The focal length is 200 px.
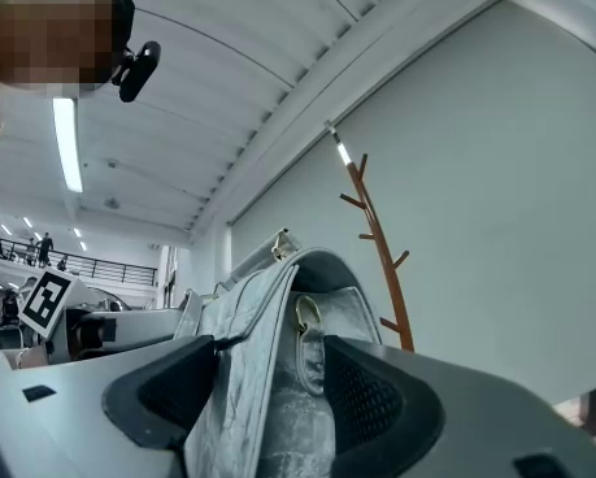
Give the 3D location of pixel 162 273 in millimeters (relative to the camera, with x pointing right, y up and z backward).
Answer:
(-4277, -1120, -5315)

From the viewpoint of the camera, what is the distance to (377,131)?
3.887 feet

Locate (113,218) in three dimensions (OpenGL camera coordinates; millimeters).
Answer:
(-2717, 311, -2155)

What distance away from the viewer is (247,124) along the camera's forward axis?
1.683 meters

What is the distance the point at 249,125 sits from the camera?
1.701 meters

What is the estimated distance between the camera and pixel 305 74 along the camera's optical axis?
1.367m

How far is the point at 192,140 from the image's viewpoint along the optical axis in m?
1.678

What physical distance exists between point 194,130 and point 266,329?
2.095 m

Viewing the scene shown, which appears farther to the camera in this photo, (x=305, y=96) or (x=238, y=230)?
(x=238, y=230)

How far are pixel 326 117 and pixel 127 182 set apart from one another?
235.0 centimetres

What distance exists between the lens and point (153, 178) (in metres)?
1.917

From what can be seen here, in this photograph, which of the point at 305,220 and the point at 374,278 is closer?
the point at 374,278

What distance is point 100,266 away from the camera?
15.280 feet

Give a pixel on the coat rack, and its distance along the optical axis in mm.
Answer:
[382,253], 588 mm

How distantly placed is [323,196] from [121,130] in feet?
6.529

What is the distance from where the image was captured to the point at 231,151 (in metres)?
1.922

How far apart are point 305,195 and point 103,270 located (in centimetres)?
739.5

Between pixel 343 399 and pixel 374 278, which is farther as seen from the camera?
pixel 374 278
